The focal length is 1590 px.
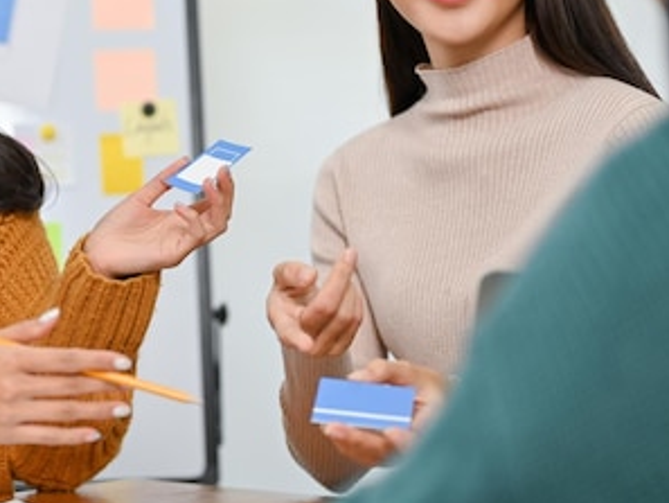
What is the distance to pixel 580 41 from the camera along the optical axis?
185 cm

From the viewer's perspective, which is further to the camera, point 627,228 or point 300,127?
point 300,127

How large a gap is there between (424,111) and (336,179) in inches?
5.4

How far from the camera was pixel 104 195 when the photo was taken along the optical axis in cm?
255

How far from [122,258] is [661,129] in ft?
3.67

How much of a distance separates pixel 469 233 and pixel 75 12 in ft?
3.31

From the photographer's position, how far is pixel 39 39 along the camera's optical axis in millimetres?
2561

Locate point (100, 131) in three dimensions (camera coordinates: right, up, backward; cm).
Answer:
(-38, 19, -257)

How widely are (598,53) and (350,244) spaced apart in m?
0.36

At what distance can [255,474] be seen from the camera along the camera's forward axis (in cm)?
318

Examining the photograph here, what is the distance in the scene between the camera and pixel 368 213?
1914mm

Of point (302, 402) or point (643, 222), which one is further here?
point (302, 402)

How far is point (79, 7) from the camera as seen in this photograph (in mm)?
2578

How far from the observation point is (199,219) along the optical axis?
1639mm

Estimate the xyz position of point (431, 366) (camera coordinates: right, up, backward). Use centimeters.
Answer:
(11, -13, -178)

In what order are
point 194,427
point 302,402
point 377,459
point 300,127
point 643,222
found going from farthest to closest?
1. point 300,127
2. point 194,427
3. point 302,402
4. point 377,459
5. point 643,222

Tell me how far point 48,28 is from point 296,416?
44.0 inches

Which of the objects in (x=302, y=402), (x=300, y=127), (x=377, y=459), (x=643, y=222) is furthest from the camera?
(x=300, y=127)

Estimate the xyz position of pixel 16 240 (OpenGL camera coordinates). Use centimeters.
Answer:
(-36, 1, -181)

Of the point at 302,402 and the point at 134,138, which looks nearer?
the point at 302,402

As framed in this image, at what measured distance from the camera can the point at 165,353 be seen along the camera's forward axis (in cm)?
254

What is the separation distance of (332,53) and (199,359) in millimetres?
877

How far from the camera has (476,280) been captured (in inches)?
69.8
